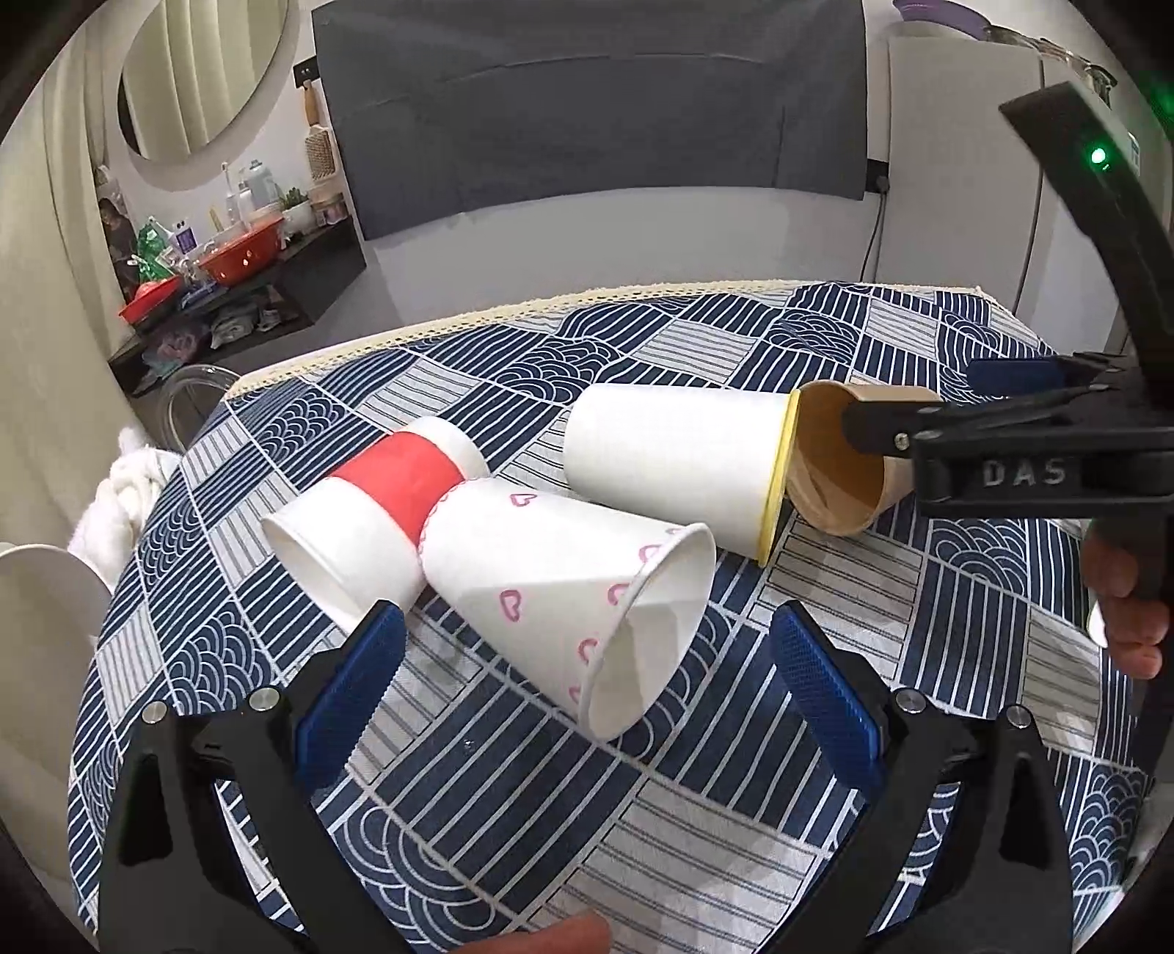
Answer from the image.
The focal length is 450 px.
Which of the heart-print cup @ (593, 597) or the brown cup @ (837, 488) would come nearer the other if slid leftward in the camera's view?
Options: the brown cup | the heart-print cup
the brown cup
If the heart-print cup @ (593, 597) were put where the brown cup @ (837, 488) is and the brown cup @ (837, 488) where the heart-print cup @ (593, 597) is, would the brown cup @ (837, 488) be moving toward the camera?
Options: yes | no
yes
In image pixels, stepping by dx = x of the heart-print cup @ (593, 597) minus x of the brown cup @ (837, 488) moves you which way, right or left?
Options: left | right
left
